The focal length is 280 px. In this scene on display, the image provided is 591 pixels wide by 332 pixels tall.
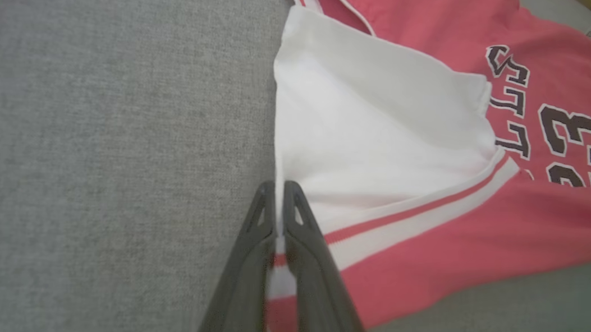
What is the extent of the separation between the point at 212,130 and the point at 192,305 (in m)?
0.073

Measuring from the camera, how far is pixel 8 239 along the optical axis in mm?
87

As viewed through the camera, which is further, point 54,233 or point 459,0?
point 459,0

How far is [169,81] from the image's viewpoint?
119 mm

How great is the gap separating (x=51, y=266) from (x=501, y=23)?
1.041 feet

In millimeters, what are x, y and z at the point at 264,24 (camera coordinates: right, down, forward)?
(-17, -76, 146)

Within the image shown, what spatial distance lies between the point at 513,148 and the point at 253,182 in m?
0.177

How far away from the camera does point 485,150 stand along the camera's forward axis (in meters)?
0.157

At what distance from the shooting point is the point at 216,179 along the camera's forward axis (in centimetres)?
11.7

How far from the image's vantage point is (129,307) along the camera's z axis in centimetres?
9.7

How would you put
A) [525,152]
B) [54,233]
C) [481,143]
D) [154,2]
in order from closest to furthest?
1. [54,233]
2. [154,2]
3. [481,143]
4. [525,152]

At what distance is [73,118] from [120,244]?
0.177 feet

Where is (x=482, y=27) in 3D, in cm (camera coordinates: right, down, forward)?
(13.7, -10.2, 20.4)

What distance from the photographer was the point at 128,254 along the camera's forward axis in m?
0.100

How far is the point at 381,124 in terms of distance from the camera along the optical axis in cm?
14.1

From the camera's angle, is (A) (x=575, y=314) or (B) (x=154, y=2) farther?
(A) (x=575, y=314)

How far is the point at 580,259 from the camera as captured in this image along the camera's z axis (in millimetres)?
165

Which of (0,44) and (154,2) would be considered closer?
(0,44)

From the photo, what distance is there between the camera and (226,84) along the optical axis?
0.129 m

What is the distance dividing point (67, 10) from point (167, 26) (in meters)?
0.043

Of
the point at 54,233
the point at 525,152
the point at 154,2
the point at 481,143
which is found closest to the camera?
the point at 54,233

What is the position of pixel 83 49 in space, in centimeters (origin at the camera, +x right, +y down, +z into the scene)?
(-9.1, -5.0, 11.0)

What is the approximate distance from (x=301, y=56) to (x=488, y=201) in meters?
0.124
